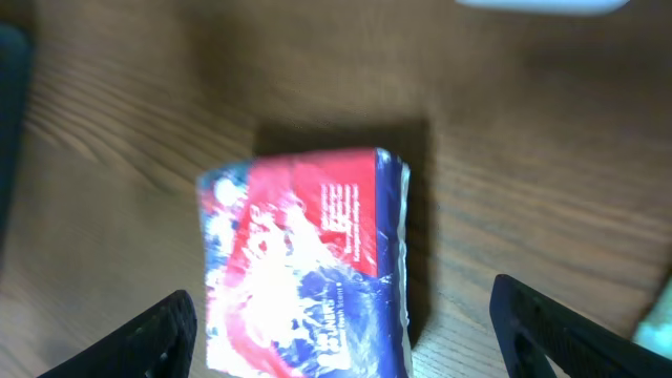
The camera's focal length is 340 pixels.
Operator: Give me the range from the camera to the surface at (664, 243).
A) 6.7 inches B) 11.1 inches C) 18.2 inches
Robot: A
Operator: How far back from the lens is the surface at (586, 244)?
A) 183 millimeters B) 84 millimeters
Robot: A
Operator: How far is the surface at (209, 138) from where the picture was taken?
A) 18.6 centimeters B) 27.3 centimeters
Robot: B
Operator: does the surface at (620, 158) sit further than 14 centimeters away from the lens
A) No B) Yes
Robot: B
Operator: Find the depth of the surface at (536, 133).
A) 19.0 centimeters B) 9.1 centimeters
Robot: A
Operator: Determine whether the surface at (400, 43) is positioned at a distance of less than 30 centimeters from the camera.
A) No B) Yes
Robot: B
